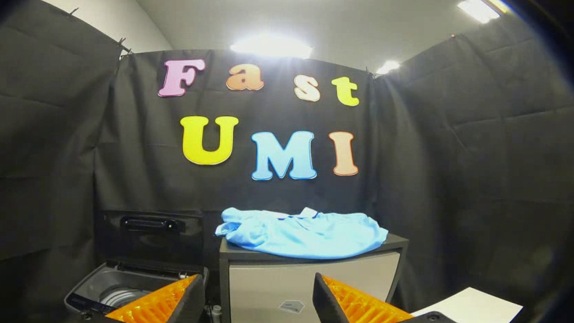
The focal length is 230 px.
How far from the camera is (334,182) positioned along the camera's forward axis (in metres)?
1.269

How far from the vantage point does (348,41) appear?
2.470m

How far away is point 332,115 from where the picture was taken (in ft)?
4.464

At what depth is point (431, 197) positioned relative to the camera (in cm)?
99.9

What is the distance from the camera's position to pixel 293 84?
135.3cm

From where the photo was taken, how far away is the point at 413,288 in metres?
0.882

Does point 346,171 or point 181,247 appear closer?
point 181,247

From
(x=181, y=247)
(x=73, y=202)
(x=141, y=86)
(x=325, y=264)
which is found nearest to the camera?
(x=325, y=264)

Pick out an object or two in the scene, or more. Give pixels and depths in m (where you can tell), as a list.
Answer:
- light blue clothes (304, 231): 0.441 m
- white sheet (472, 308)
- washing machine (121, 288): 0.471 m

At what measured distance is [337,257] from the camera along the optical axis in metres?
0.353

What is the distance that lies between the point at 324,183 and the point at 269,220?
2.669ft

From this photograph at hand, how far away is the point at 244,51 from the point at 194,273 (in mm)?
1482

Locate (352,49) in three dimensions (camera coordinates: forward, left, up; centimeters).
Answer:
(260.1, -90.4, 176.5)

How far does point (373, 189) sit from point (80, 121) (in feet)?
5.769

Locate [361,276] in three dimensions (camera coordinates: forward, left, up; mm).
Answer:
(369, -153, -250)

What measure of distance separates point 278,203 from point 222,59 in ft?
3.647

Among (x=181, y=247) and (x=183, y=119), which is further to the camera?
(x=183, y=119)

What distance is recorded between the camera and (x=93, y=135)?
0.905 meters
